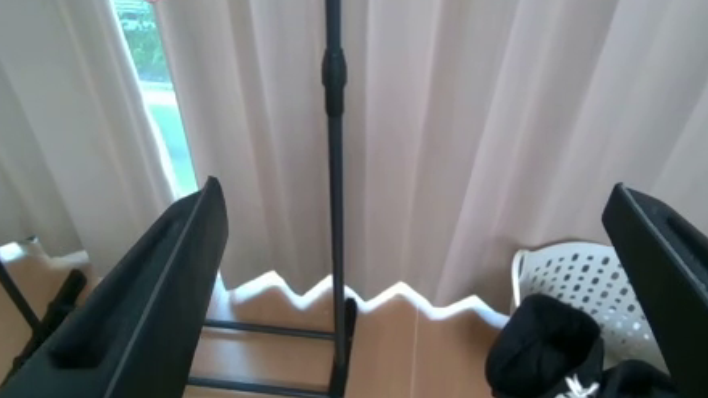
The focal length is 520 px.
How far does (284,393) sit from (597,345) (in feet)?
2.32

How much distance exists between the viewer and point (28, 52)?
3.320 ft

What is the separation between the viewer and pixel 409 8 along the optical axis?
877 millimetres

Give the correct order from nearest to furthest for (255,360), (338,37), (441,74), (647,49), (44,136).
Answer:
(338,37), (647,49), (441,74), (44,136), (255,360)

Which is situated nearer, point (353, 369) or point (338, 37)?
point (338, 37)

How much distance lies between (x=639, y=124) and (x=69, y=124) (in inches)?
44.45

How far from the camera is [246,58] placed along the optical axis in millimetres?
962

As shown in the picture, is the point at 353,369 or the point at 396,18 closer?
the point at 396,18

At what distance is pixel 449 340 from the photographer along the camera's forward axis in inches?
52.80

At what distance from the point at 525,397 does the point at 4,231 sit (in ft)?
4.63

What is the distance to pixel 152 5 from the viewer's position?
0.90 meters

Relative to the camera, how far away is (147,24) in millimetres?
962

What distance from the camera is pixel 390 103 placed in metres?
0.99

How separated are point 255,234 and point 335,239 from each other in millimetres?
430

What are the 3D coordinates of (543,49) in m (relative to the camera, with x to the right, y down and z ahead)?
(0.317, -0.249, 0.876)

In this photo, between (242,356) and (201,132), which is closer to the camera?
(201,132)

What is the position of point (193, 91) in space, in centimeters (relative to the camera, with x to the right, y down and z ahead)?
(-29.7, -20.0, 100.7)

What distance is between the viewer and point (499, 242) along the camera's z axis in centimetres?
123.3

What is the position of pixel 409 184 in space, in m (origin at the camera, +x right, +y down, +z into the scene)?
(0.128, -0.031, 1.186)

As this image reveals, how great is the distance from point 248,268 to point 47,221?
1.755 feet

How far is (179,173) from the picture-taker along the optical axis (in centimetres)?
120.7

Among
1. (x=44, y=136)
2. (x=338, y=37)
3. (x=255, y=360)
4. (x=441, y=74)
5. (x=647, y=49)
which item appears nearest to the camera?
(x=338, y=37)

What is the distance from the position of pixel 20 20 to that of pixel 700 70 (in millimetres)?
1175
